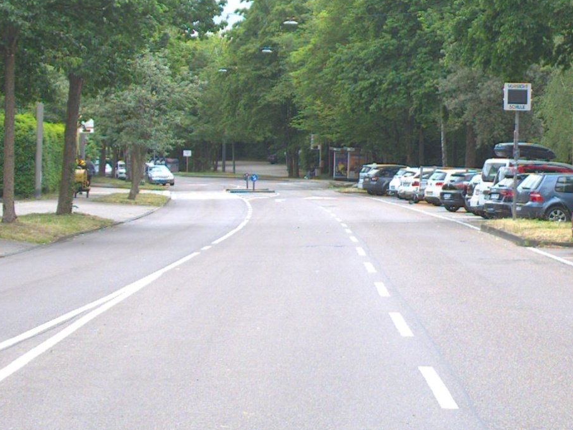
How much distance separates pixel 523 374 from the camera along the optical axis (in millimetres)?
16422

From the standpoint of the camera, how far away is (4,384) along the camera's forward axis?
1550 cm

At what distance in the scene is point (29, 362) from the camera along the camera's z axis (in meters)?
17.1

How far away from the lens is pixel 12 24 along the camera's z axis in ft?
149

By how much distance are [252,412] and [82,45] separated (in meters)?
34.4

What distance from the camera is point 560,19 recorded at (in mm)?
55312

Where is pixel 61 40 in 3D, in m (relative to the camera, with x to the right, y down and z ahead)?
(-4.89, -3.79, 47.39)

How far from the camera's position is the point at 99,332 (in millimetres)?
20067

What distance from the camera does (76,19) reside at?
4649cm

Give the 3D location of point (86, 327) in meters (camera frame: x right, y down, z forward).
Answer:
(-1.91, 1.06, 20.74)

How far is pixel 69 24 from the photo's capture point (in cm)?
4628

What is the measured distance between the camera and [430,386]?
15.7 meters

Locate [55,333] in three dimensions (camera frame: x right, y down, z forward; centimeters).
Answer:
(-214, 109, 2016)

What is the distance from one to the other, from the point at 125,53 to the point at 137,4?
7115 mm
